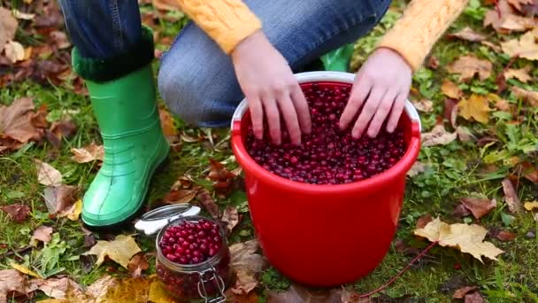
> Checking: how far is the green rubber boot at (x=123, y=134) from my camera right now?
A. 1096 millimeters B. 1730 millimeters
B.
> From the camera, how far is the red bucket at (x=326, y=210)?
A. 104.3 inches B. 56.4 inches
B.
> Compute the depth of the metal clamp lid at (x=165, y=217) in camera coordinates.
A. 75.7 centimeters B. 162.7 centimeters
B.
